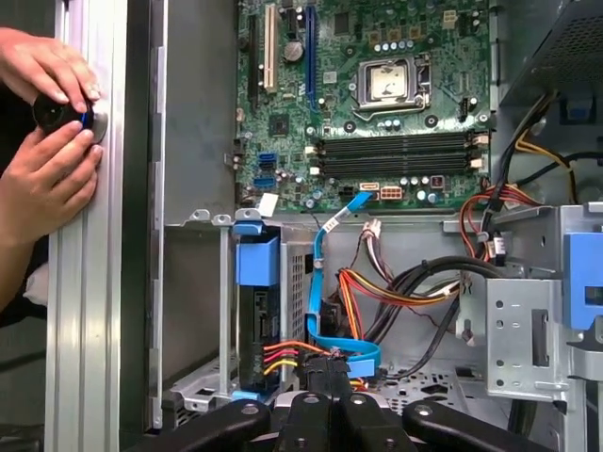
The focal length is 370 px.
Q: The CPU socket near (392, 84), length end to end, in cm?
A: around 7.2 cm
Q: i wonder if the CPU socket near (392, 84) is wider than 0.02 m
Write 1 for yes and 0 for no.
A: 1
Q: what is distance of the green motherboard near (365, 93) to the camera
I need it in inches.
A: around 14.0 in
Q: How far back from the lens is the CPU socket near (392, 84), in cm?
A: around 34.9 cm
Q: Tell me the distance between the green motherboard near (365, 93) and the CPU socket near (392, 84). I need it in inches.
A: around 1.0 in
